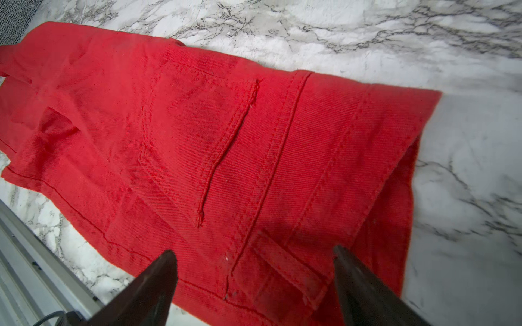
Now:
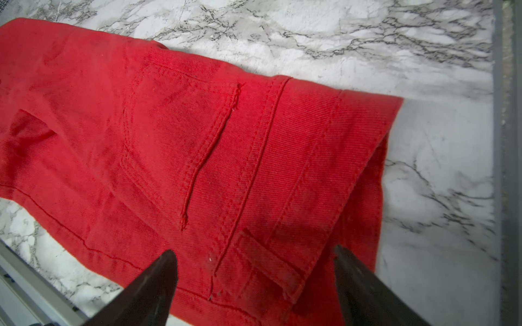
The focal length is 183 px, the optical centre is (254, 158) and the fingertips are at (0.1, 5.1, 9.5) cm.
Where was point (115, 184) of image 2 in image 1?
[134, 179]
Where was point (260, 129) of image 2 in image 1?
[279, 126]
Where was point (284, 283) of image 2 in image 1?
[304, 287]
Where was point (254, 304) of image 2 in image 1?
[272, 307]
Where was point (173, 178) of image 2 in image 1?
[190, 175]
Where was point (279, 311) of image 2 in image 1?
[298, 317]
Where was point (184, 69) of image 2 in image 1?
[201, 65]
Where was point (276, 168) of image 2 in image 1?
[296, 166]
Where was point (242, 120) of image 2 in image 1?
[260, 117]
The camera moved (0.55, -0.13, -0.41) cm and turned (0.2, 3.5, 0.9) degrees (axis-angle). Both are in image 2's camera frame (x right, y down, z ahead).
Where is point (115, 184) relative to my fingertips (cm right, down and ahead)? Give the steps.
Same point in image 1: (134, 179)
Lens distortion: small
With the camera's turn undone = (134, 179) rotated by (-0.2, -3.5, -0.9) degrees = (118, 183)
Disparity in x = 118 - 115 = 3 px, too small to triangulate
Estimated depth ≈ 18.8 cm
Right of the camera ≈ -14.3 cm
Down from the camera ≈ 2.5 cm
From the fingertips = (right, down, depth) - fingertips = (-14.3, 2.5, 18.8) - (0.1, 5.1, 9.5) = (-14.4, -2.6, 9.3) cm
Would closing now pinch that exact spot? no
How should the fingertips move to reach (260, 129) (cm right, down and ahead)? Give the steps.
Same point in image 1: (279, 126)
Lens distortion: small
With the camera's turn undone = (279, 126) rotated by (-0.2, -3.5, -0.9) degrees = (267, 127)
Disparity in x = 267 - 260 = 7 px, too small to triangulate
Estimated depth ≈ 13.7 cm
Right of the camera ≈ 0.4 cm
Down from the camera ≈ -2.0 cm
From the fingertips = (right, down, depth) - fingertips = (0.4, -2.0, 13.7) - (0.1, 5.1, 9.5) = (0.3, -7.1, 4.2) cm
Would closing now pinch that exact spot? no
